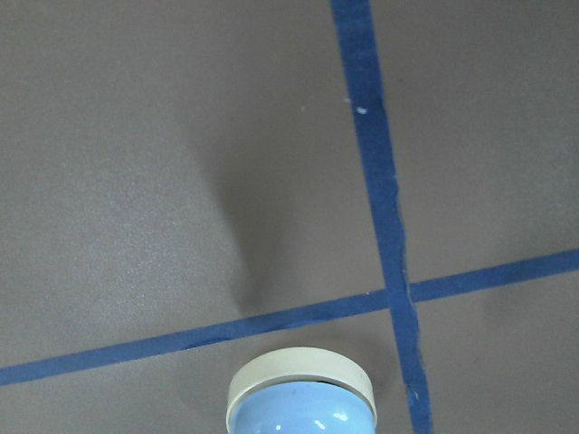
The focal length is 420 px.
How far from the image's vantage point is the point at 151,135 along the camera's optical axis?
131 millimetres

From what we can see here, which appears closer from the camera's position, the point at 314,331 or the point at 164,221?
the point at 164,221

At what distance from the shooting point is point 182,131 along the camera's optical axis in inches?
5.12

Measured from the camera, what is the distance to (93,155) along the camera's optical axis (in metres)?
0.134

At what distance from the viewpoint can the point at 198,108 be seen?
127 mm

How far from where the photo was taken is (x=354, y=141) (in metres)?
0.133

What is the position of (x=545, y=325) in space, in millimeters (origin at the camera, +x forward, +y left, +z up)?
(172, -105, -43)

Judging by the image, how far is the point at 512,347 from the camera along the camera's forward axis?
17.8 cm

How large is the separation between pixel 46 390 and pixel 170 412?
0.055 m

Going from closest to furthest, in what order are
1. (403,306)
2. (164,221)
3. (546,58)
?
(546,58), (164,221), (403,306)

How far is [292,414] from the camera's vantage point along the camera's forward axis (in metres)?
0.155

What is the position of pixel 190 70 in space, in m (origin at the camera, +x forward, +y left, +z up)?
(0.121, 0.029, 0.043)

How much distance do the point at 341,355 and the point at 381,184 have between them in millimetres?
78

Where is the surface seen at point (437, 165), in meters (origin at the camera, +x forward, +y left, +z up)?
(0.137, -0.048, 0.017)

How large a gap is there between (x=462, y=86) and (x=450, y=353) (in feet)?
0.369

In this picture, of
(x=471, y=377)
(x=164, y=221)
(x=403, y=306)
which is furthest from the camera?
(x=471, y=377)

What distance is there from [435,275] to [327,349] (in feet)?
0.179

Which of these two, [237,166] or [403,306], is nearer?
[237,166]

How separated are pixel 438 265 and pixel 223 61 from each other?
4.07 inches

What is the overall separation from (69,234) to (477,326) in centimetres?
16.1

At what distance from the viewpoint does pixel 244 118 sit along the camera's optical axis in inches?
5.05

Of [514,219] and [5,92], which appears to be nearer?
[5,92]

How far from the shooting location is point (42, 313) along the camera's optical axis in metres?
0.165
